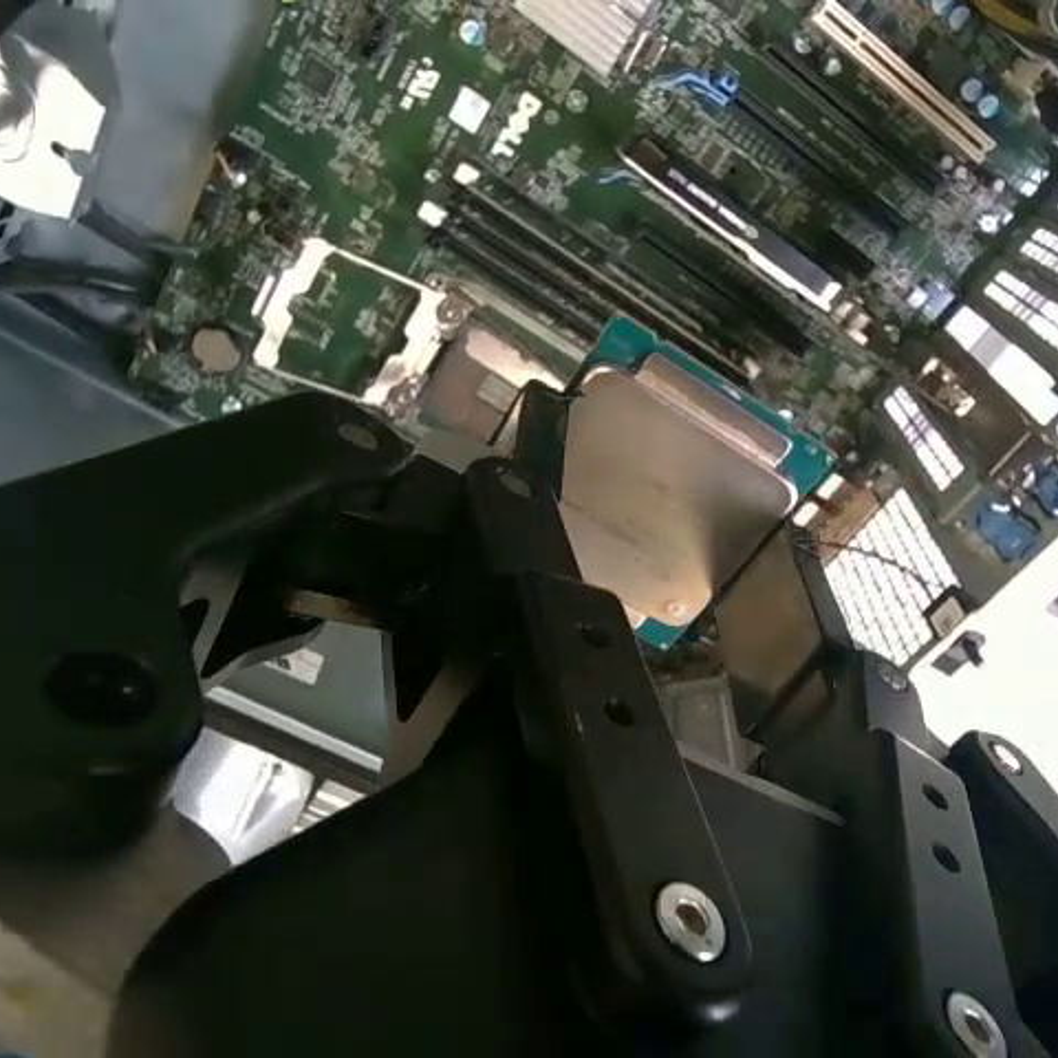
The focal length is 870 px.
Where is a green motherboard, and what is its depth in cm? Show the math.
Pixel: (534, 170)
Edges: (195, 219), (1008, 219)
Apparent span = 1008 - 195 = 813 px
Actual span ~ 33.8 cm
Distance = focal length * actual span / apparent span = 870 * 33.8 / 813 = 36.2 cm
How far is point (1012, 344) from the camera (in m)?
0.326
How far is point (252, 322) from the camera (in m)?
0.380
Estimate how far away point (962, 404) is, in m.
0.332
